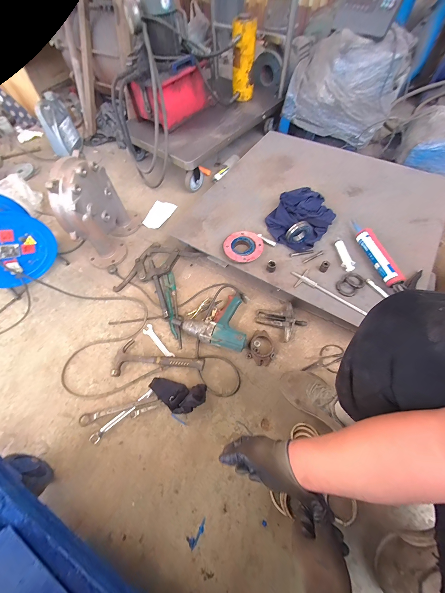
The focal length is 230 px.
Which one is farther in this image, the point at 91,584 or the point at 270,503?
the point at 270,503

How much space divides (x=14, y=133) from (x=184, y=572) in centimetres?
252.2

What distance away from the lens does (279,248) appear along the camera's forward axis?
0.917 meters

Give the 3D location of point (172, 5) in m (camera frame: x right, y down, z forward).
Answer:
(-0.216, -1.260, 0.984)

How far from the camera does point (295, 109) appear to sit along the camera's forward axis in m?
1.279

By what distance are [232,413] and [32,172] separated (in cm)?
180.6

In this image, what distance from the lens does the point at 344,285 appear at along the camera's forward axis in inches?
32.08

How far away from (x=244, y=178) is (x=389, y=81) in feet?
2.630

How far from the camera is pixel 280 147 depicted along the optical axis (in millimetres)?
1233

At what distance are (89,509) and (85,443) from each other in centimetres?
16.3

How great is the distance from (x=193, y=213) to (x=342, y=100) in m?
0.943

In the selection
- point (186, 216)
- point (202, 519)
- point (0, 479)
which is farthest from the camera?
point (186, 216)

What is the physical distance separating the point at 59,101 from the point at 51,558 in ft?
6.635

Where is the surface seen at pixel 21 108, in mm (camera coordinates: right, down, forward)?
(-1426, -1330, 1612)

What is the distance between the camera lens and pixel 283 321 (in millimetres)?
852

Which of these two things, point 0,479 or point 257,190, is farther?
point 257,190

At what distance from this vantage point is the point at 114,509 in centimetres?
61.7

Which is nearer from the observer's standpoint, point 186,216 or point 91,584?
point 91,584

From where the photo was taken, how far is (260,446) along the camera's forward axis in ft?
1.460

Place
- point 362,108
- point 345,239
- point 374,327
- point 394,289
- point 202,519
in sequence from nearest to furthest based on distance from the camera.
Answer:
point 374,327, point 202,519, point 394,289, point 345,239, point 362,108

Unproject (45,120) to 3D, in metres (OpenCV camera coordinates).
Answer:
(-1.029, -1.026, 1.321)

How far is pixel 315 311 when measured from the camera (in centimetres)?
89.2

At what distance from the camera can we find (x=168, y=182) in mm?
1316
